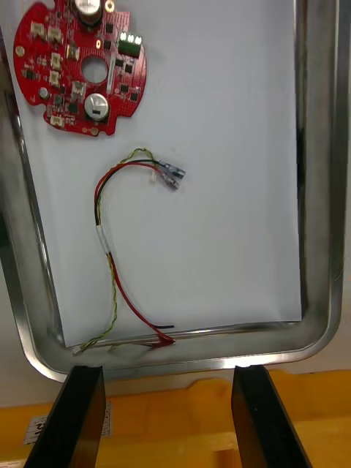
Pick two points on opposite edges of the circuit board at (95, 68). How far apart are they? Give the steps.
Actual size ≈ 9.1 cm
Endpoints: (14, 68), (145, 68)
Apparent size = 145 - 14 = 131 px
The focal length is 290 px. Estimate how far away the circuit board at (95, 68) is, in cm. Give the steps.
Distance = focal length * actual size / apparent size = 290 * 9.1 / 131 = 20.1 cm
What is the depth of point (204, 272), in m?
0.249
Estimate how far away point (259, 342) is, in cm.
24.7
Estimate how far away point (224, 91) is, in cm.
21.8
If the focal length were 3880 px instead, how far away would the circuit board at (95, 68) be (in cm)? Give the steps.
Distance = focal length * actual size / apparent size = 3880 * 9.1 / 131 = 269.5 cm
